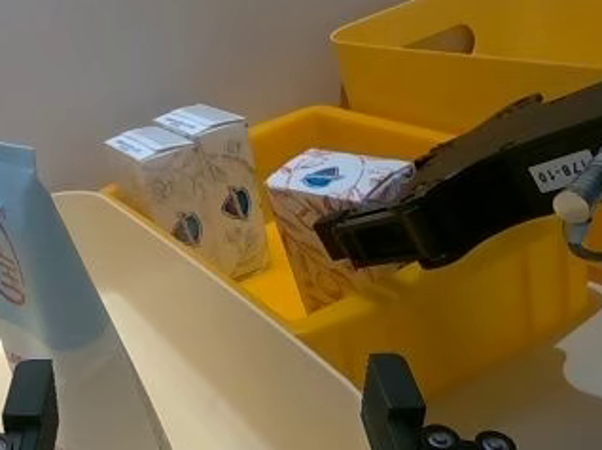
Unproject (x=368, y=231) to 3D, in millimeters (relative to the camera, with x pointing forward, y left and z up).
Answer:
(272, -23, -3)

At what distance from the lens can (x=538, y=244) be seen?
1.123ft

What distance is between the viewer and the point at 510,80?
393 millimetres

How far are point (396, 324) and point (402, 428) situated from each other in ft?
0.471

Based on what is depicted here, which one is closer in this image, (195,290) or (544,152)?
(544,152)

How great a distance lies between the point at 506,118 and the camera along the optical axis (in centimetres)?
27.8

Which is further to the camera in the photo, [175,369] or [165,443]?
[175,369]

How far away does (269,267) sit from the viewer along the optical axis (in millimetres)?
478

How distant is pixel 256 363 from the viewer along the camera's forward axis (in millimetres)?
301

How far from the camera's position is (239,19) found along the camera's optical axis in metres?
0.504

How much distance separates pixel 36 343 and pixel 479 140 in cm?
16.4

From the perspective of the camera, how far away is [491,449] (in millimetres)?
156

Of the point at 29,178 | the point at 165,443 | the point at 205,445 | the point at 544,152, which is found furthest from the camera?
the point at 205,445

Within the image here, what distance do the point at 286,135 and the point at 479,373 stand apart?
0.239 meters

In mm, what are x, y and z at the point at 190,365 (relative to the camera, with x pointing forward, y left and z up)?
(377, 57, -72)

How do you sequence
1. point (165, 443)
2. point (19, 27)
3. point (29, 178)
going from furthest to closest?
point (19, 27) > point (165, 443) > point (29, 178)

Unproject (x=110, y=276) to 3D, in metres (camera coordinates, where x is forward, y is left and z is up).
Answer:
(0.451, 0.118, -0.032)

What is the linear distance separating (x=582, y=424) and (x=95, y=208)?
11.17 inches

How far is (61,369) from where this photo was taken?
22.5 centimetres

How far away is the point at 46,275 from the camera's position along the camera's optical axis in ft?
0.694

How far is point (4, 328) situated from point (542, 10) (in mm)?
502

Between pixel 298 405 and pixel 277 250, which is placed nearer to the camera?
pixel 298 405

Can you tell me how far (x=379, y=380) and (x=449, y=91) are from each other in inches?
11.48
